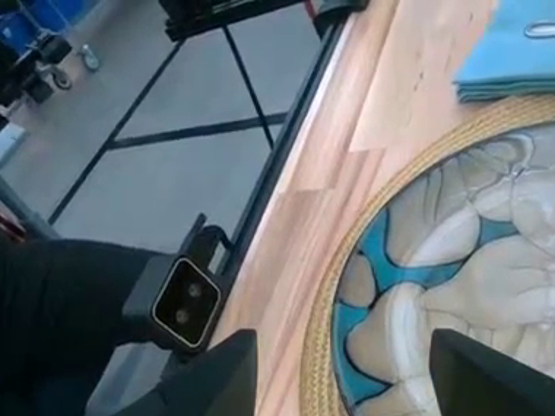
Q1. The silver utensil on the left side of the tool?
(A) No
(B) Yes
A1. (A)

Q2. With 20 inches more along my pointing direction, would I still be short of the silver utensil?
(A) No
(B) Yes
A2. (A)

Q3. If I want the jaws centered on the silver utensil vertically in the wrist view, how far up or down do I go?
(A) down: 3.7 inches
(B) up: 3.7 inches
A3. (B)

